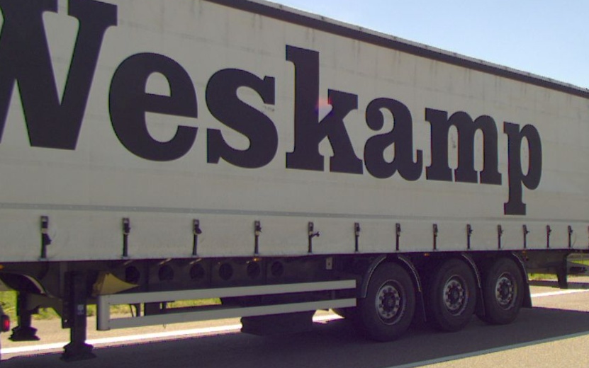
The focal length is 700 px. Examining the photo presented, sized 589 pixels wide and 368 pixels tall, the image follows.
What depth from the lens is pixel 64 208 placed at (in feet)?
21.5

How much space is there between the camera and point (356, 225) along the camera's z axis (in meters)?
8.98

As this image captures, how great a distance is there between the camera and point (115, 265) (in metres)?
7.33

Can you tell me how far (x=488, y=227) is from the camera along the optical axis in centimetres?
1071

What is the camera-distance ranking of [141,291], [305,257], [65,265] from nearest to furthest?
[65,265] < [141,291] < [305,257]

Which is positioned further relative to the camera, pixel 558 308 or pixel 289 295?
pixel 558 308

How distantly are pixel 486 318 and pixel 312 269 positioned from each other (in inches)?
157

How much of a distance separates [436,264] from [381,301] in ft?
5.86

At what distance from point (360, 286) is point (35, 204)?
4.43m

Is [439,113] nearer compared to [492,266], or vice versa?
[439,113]

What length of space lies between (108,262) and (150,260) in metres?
0.48

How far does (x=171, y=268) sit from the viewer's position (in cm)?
818

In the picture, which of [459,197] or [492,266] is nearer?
[459,197]

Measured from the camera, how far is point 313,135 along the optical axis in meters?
8.61

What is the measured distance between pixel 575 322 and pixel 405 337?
3347 millimetres

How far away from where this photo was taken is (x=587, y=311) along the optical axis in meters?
12.6

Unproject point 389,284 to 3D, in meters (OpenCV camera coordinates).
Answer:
(1.28, 1.30, 9.37)

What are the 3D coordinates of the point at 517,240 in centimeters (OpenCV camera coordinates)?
(361, 87, 1120)

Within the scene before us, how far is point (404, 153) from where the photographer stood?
9.63 metres

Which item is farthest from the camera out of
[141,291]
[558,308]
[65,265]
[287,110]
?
[558,308]

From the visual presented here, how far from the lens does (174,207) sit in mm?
7277

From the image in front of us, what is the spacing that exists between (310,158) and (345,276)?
6.27 feet

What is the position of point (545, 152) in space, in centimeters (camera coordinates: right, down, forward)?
(427, -51, 1186)
